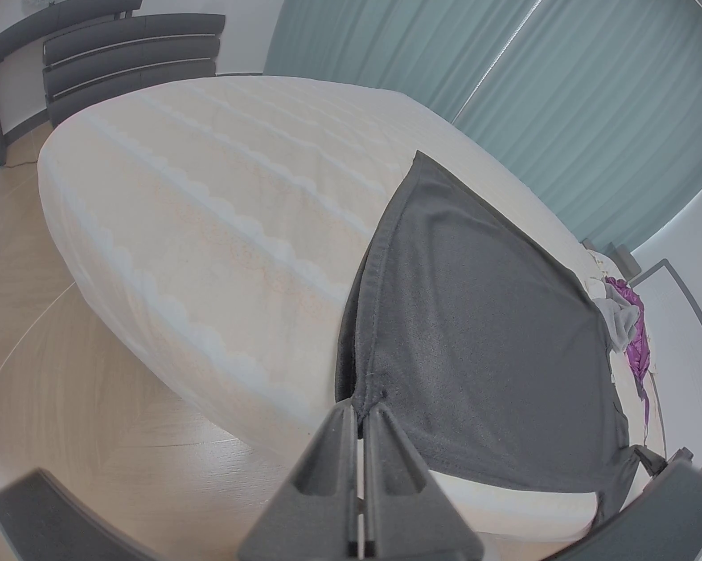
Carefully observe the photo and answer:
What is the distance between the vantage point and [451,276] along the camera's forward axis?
0.21 metres

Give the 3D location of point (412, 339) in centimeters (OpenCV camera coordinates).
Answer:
(4.2, 4.1, 15.4)

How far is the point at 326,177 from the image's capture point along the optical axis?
23.2 centimetres

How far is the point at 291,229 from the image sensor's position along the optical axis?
0.17 metres

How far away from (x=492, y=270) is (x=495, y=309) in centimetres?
6.3

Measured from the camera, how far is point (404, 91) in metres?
1.28

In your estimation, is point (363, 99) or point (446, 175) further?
point (363, 99)

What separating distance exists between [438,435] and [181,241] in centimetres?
21.0

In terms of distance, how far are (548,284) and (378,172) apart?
1.144 ft

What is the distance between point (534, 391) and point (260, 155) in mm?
369

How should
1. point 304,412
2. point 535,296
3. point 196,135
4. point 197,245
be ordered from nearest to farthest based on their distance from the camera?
point 304,412 → point 197,245 → point 196,135 → point 535,296

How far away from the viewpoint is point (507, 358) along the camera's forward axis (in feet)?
0.61

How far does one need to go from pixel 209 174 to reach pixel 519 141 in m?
1.74

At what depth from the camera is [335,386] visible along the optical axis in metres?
0.12

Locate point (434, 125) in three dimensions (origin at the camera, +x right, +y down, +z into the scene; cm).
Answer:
(30.6, -58.4, 74.2)

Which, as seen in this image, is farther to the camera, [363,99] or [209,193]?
[363,99]

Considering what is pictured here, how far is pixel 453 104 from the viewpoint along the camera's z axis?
1.19 m

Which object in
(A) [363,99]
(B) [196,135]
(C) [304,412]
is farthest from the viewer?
(A) [363,99]

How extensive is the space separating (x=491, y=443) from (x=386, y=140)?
447mm

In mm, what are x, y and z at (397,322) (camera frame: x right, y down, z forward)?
(32, 29, 157)

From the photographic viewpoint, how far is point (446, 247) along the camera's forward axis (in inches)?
9.26

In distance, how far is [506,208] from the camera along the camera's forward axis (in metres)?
0.48

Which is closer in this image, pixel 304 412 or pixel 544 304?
pixel 304 412
